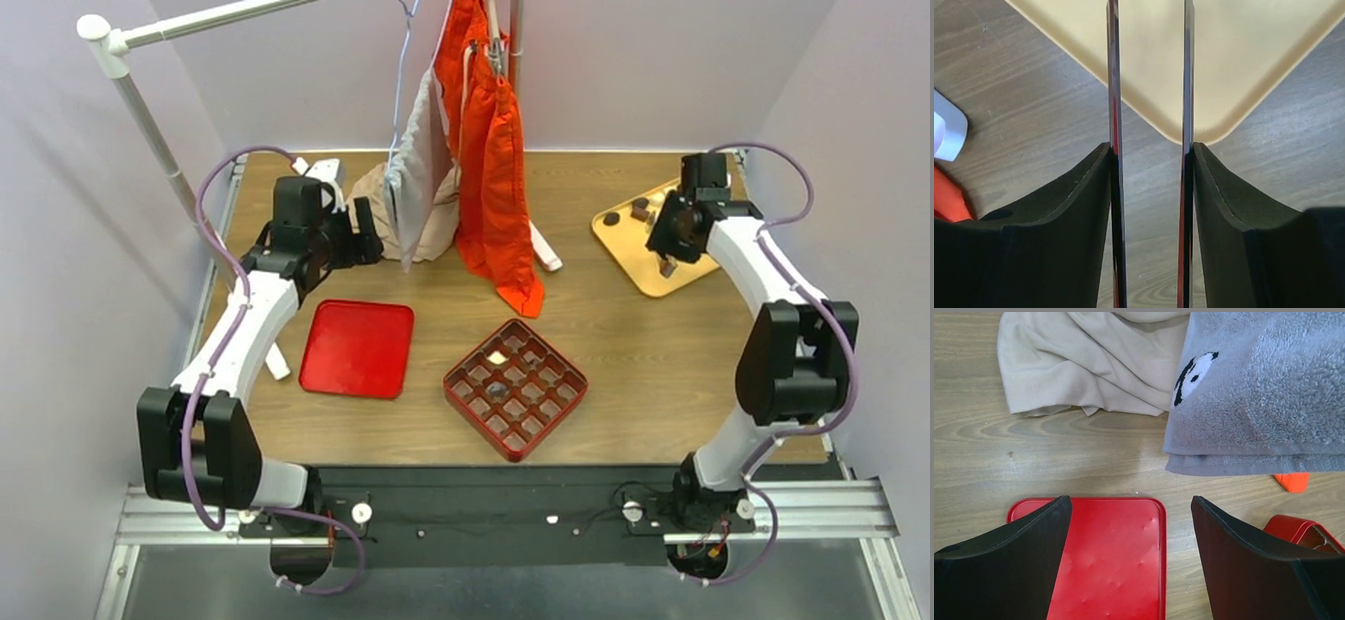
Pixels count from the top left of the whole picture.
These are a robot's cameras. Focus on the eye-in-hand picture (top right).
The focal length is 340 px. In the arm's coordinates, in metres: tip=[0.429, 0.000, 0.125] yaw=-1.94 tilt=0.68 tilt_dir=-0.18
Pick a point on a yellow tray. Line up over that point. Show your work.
Yellow tray: at (1275, 2)
Spot straight below the gripper: (1177, 105)
Offset right in the image: about 0.065 m
Offset up in the image: about 0.072 m
Image right, in the arm's axes = (cos(yaw), sin(yaw)) = (cos(-1.94), sin(-1.94)) = (-0.361, -0.933)
Image up, in the arm's axes = (-sin(yaw), cos(yaw)) = (0.933, -0.361)
Move = offset right * image right + offset up * image up = 0.065 * (-0.361, -0.933) + 0.072 * (0.933, -0.361) = (0.044, -0.087) m
Goal = tip + move = (0.429, 0.000) + (0.044, -0.087) = (0.473, -0.087) m
Length of the move = sqrt(0.044^2 + (-0.087)^2) = 0.097 m
Lined up before moving (within 0.02 m)? 0.097 >= 0.02, so no
